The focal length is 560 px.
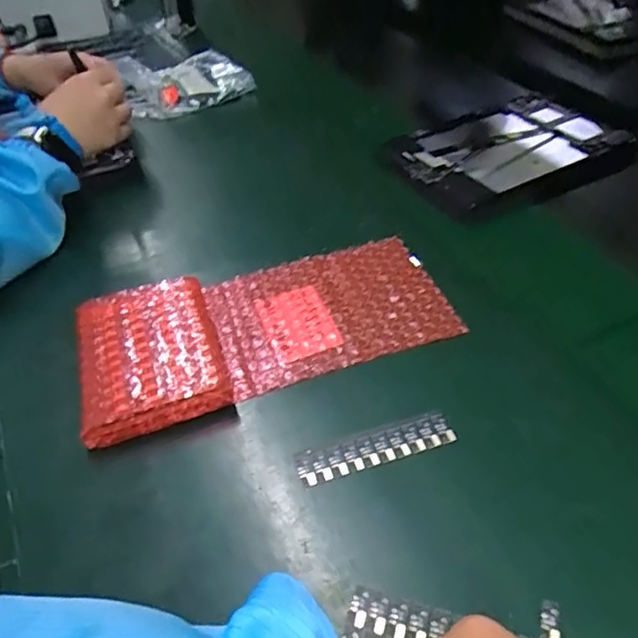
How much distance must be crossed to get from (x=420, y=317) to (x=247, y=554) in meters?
0.210

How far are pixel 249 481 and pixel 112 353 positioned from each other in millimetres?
133

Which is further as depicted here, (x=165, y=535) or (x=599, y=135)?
(x=599, y=135)

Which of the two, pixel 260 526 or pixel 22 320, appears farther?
pixel 22 320

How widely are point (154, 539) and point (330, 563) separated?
0.100 metres

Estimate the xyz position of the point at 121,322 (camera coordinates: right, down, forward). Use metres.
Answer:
(-0.142, 0.003, 0.403)

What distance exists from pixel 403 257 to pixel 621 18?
68.4 centimetres

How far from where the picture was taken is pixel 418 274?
0.458m

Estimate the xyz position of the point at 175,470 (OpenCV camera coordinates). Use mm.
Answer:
(-90, 95, 351)

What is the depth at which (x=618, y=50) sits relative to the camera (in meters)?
0.825

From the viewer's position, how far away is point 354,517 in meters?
0.320

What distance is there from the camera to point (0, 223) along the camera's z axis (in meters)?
0.449

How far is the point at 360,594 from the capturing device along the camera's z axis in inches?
11.35

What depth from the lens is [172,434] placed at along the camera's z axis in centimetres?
36.9

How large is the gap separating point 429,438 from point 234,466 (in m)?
0.123

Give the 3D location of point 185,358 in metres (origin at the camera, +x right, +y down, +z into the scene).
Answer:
(-0.090, 0.027, 0.377)

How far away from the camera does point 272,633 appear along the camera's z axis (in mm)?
220

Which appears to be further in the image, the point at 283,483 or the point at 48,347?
the point at 48,347

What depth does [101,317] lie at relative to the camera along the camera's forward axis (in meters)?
0.408

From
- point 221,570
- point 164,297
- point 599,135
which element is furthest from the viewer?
point 599,135

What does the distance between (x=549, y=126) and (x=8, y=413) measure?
61.9 cm

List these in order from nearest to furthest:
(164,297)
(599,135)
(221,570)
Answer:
(221,570)
(164,297)
(599,135)

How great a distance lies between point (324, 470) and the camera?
13.36 inches
